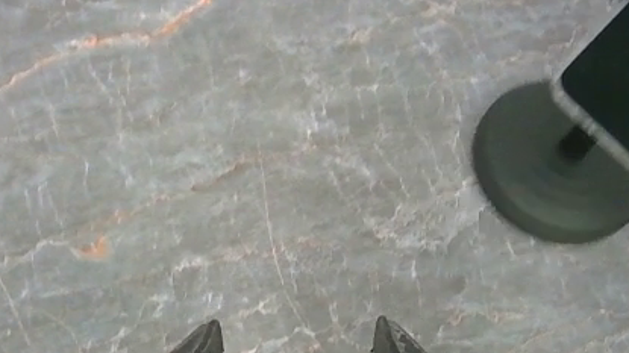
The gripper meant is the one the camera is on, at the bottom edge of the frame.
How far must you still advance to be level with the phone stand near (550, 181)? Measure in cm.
19.1 cm.

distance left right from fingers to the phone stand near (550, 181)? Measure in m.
Right 0.153 m.

